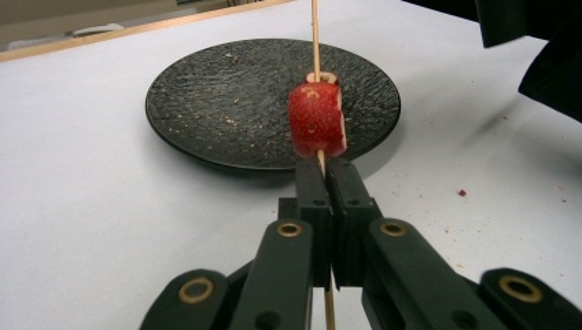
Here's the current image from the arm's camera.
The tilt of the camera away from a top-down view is 46 degrees.
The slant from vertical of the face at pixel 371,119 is 71 degrees.
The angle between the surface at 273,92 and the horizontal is 3 degrees.
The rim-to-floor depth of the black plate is 0.5 inches.
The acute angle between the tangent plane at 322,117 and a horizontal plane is 57 degrees.
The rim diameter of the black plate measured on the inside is 7.5 inches.
